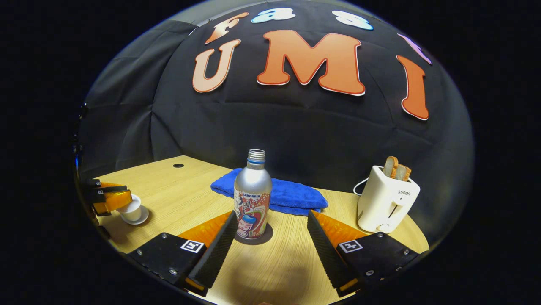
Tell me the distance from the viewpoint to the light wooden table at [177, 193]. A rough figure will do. Roughly 29 centimetres.
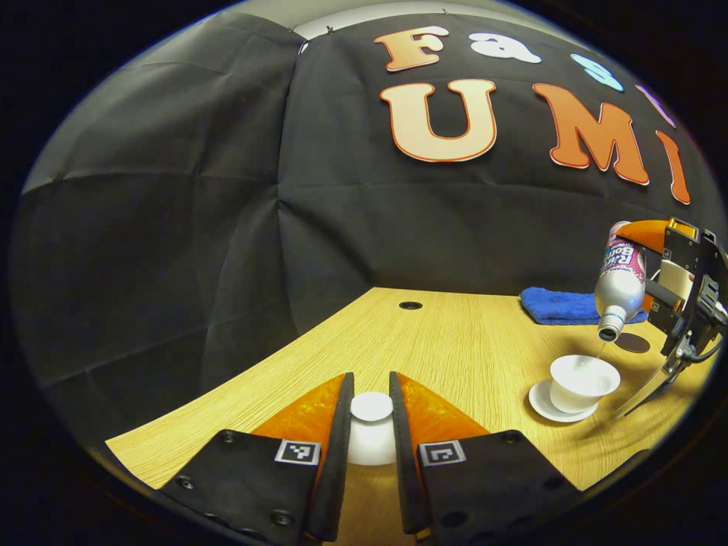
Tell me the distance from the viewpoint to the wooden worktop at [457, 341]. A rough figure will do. Roughly 38 centimetres.
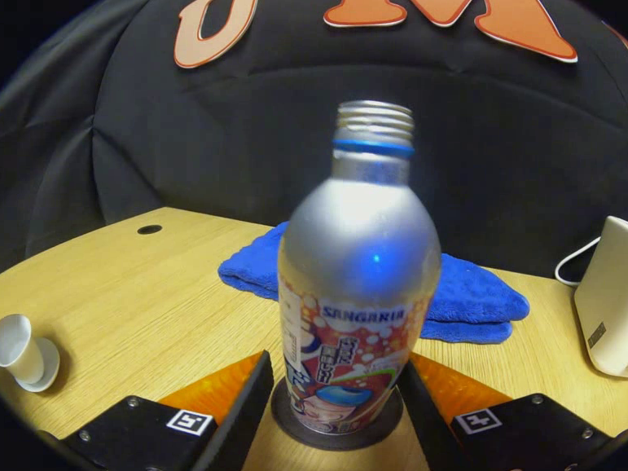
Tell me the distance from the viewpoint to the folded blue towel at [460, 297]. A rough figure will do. Roughly 21 centimetres.
